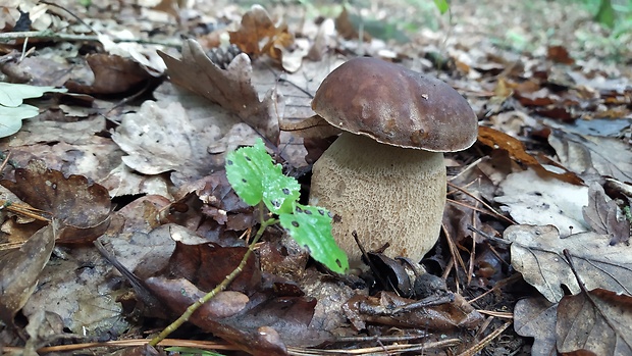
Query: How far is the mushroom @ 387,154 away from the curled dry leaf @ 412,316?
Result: 8.7 cm
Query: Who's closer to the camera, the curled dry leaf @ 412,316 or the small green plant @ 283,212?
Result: the small green plant
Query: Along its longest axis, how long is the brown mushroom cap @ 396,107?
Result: 8.2 cm
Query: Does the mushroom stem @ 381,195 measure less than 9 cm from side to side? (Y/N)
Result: Y
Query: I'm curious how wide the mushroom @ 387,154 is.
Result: 8.0 cm
